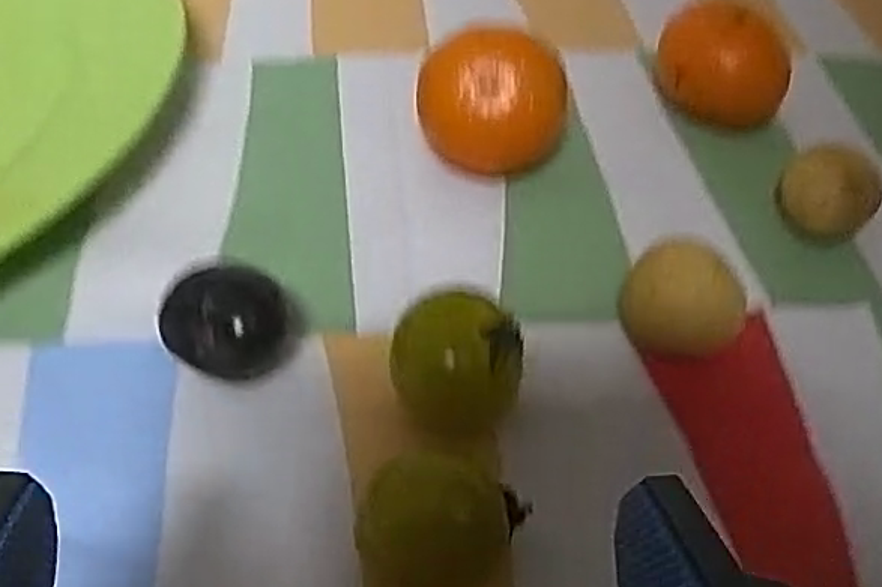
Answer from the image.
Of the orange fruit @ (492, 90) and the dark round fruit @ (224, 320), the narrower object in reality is the dark round fruit.
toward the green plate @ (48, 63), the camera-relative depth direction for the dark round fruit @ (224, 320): farther
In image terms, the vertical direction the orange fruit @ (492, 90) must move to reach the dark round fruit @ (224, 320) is down.
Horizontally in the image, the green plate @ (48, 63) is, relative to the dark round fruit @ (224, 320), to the left.
